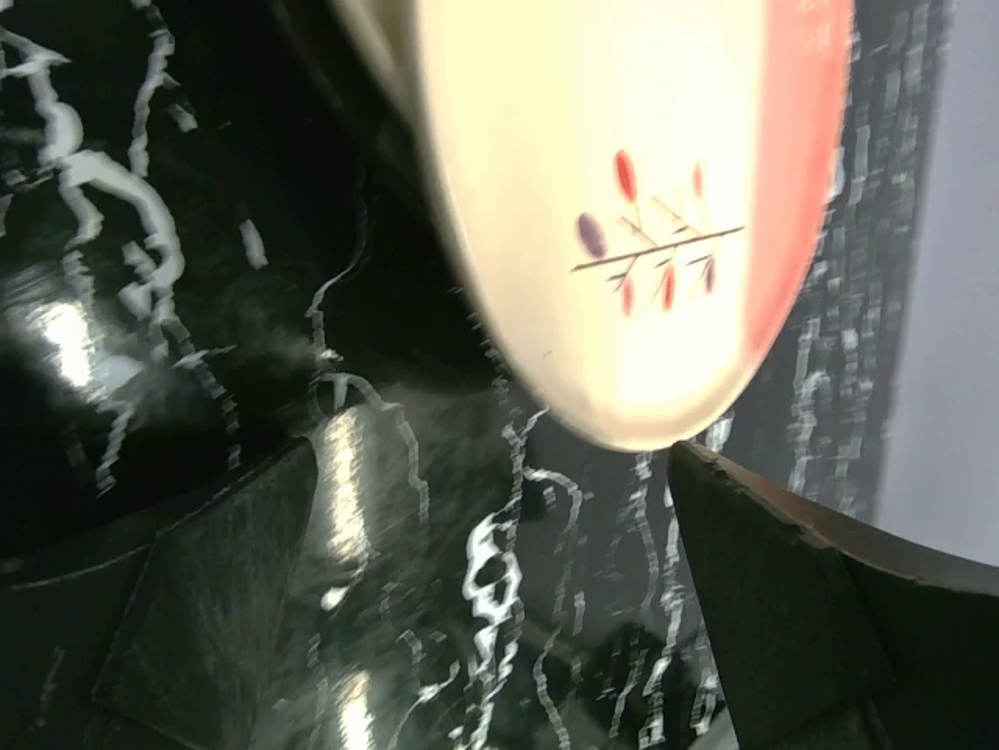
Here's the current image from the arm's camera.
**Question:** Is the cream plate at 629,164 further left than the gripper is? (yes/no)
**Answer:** No.

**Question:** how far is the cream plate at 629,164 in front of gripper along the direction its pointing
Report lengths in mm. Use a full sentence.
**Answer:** The along-axis distance from the fingertips to the cream plate at 629,164 works out to 62 millimetres.

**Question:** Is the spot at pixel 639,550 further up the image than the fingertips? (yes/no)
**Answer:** No.

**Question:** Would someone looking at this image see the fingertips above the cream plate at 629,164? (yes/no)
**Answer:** No.

